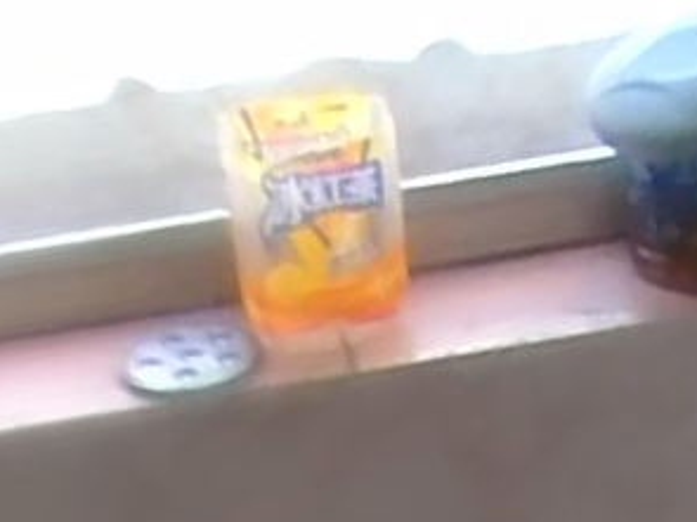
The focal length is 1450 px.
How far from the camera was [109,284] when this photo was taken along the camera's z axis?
0.866 meters

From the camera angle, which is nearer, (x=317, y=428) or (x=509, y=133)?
(x=317, y=428)

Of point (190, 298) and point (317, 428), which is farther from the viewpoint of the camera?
point (190, 298)

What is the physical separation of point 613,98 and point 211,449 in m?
0.318

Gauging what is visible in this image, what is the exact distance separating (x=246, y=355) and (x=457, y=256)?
169mm

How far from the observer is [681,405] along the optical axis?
0.837 m

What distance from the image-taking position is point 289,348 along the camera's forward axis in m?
0.837

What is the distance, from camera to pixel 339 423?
31.94 inches

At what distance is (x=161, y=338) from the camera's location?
0.839 meters

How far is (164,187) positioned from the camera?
98.2 centimetres

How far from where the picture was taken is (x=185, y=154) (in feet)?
3.239

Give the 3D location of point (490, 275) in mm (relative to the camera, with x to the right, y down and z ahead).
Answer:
(89, 9, 920)

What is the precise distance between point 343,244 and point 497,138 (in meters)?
0.157

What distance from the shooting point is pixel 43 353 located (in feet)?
2.892

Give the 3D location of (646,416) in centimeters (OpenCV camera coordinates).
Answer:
(16.9, 8.8, 83.2)

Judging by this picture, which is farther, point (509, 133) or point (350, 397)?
point (509, 133)

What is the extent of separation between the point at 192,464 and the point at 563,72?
34.7cm

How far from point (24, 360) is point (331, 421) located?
0.659 ft

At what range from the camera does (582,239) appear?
958 millimetres

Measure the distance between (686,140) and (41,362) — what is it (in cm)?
40.2

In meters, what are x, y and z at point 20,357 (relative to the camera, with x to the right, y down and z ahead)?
(-0.199, 0.059, 0.872)
